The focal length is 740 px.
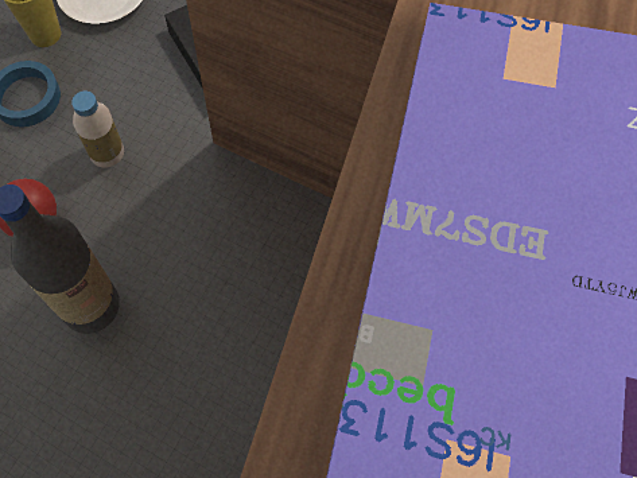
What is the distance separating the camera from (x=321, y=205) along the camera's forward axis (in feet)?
3.220

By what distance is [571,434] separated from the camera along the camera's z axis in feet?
0.750

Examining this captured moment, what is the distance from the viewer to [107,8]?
3.610ft

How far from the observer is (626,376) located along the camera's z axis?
23.6 cm

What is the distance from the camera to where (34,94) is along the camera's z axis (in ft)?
3.409

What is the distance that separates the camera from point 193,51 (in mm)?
1026

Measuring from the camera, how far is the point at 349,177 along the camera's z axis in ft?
0.925

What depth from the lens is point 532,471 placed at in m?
0.224

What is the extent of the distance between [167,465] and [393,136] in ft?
2.168

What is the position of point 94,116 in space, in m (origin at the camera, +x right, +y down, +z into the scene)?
(-0.282, -0.155, 0.901)

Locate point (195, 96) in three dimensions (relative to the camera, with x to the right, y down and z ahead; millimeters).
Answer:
(-177, -206, 1045)

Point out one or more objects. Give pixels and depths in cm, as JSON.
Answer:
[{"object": "bottle", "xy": [97, 129], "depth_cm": 91.3}, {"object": "cup", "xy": [34, 10], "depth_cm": 99.0}]
